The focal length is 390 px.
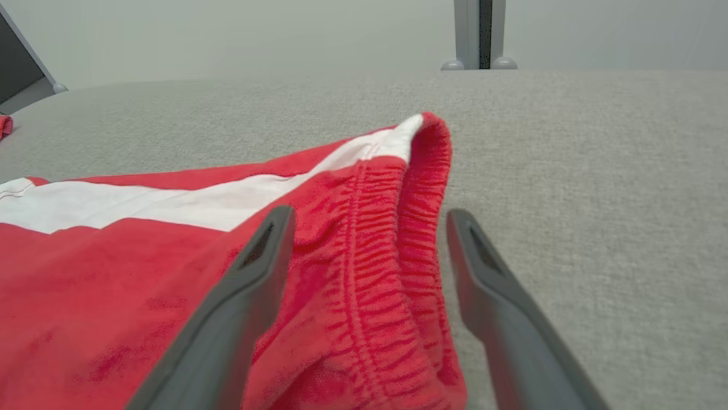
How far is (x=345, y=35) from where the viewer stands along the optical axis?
2.054 feet

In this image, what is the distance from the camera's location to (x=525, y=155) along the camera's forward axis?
0.21 m

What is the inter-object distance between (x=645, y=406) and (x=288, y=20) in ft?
2.23

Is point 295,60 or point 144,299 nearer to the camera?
point 144,299

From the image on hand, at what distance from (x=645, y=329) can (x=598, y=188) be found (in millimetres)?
75

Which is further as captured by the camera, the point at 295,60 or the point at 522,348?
the point at 295,60

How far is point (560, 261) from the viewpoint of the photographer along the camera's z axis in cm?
15.7

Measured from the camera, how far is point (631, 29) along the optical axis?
0.49 metres

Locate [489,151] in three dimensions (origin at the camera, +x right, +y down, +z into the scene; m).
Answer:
(0.072, -0.031, 0.220)

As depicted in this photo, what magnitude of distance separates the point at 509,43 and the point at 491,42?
0.03 meters

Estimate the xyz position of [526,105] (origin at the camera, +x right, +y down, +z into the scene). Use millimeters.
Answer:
(111, -68, 258)

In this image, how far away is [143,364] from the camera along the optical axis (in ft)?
0.46

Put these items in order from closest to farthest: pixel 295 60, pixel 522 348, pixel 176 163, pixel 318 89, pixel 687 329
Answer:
pixel 522 348 < pixel 687 329 < pixel 176 163 < pixel 318 89 < pixel 295 60

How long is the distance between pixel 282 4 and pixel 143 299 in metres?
0.59

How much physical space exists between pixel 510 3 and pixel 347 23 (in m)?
0.25

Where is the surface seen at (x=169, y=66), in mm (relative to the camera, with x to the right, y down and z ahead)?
(-403, -288, 803)

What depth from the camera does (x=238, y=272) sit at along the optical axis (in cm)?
8.3

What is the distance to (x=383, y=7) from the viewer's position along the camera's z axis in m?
0.58

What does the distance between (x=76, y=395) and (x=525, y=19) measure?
61.2 centimetres

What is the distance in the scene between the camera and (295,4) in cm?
61.8

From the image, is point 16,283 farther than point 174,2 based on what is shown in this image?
No

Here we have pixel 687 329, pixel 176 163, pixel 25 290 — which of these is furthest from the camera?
pixel 176 163

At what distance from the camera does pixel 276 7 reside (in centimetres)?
63.2
